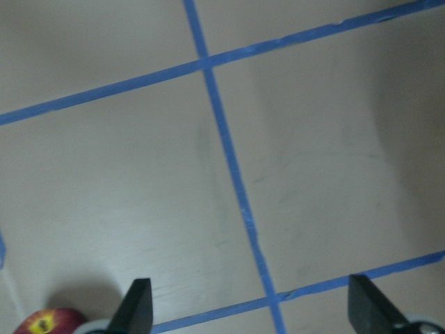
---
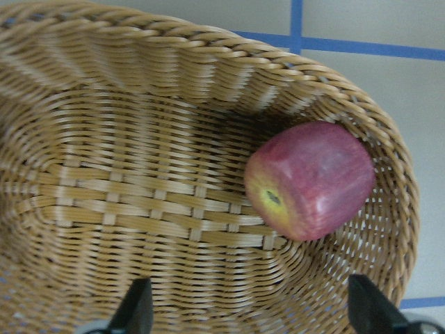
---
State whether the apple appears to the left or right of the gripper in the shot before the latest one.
Left
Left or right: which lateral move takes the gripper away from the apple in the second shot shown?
Left
